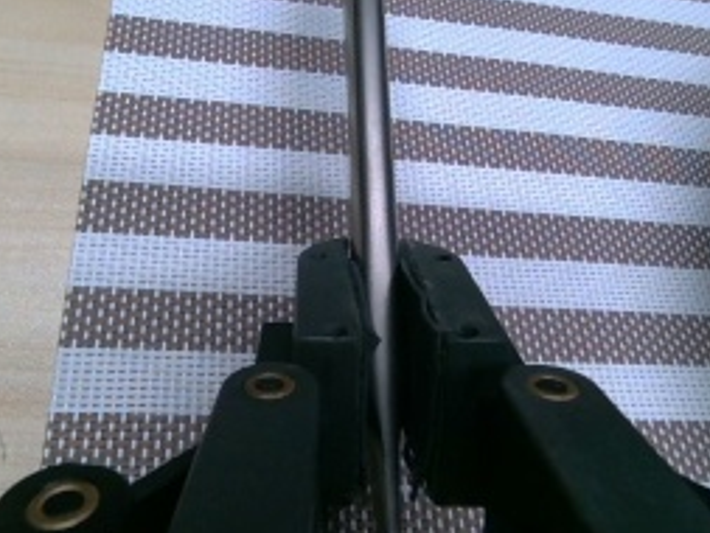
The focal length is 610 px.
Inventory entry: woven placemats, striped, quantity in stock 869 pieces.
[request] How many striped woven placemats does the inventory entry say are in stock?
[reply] 869 pieces
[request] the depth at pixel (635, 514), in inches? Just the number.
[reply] 2
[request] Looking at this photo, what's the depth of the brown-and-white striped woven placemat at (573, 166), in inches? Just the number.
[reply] 6
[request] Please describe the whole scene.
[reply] A dark gripper with brass-coloured rings at its joints has a slim silver metal rod or handle between its jaws. Beneath it is a woven mat with brown and white stripes. The mat lies on a pale, wood-like surface that shows along the left side.
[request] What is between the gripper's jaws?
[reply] A thin, shiny metal rod or handle
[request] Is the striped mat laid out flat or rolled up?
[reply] The striped mat is laid out flat.
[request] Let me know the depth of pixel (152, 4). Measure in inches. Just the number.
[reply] 6
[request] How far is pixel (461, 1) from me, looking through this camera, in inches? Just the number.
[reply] 6
